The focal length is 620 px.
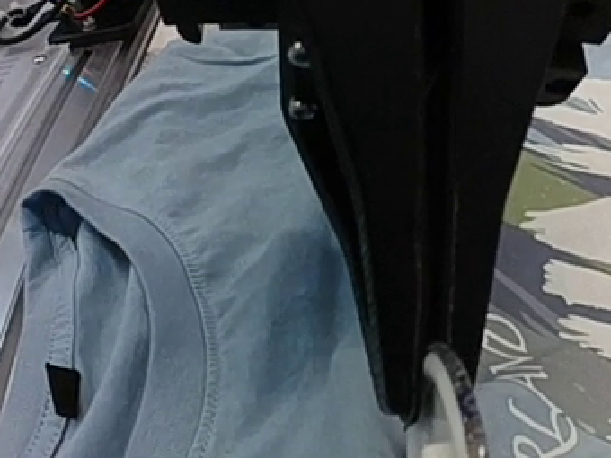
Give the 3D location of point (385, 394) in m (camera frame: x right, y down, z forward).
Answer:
(0.012, 0.026, 0.095)

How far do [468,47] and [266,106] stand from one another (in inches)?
8.69

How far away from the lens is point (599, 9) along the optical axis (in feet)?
0.398

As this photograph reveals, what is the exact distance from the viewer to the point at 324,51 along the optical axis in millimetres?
85

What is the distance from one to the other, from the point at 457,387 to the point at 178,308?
0.438ft

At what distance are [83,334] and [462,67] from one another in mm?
159

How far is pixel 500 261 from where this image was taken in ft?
0.695

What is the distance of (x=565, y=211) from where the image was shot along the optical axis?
0.749ft

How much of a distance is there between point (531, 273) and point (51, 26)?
0.420m

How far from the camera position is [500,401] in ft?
0.544

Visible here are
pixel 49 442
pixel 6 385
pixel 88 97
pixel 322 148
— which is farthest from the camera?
pixel 88 97

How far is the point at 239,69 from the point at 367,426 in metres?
0.219

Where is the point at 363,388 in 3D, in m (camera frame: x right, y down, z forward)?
(0.016, 0.045, 0.172)

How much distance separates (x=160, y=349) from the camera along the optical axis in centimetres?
19.1

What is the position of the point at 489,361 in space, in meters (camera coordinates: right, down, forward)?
(0.055, 0.040, 0.177)

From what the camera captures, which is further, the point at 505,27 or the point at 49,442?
the point at 49,442

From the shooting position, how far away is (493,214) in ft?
0.291

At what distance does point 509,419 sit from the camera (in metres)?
0.163

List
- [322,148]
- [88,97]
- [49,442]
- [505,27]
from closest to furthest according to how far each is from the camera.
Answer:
[505,27] → [322,148] → [49,442] → [88,97]

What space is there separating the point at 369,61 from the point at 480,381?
0.118 meters

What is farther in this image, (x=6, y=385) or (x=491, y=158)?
(x=6, y=385)

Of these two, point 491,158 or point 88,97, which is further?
point 88,97

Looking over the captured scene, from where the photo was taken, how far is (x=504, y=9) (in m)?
0.085
